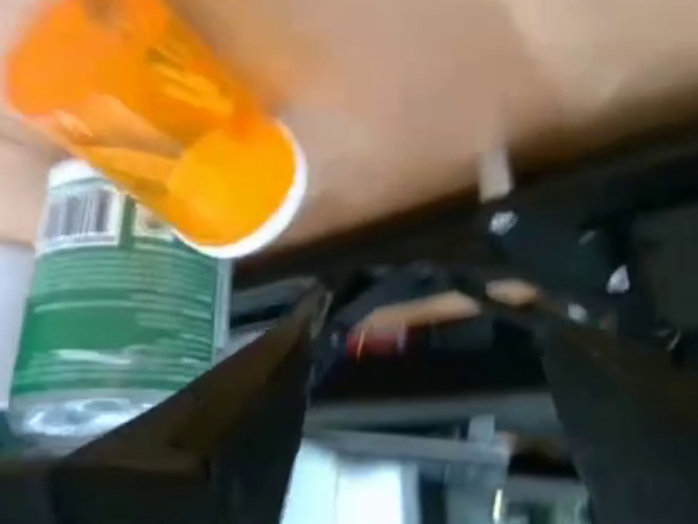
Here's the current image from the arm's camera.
Were the photo printed and hung upside down on a wall, which of the vial near (x=163, y=134) or the green bottle near (x=112, y=313) would be seen nearer the floor?
the vial
With pixel columns counted from the left edge, is the centre column minus the green bottle near (x=112, y=313)'s column positive or negative?
positive
Sliding the camera sideways to get the vial near (x=163, y=134) out of the shot quickest, which way should it move, left or right?
right
If a pan meant to centre the vial near (x=163, y=134) went the wrong way, which edge of the view would the vial near (x=163, y=134) drift toward, left or right?
left
If the camera pans right, does the green bottle near (x=112, y=313) leave the frame later or earlier than whatever is at the centre right now?
earlier
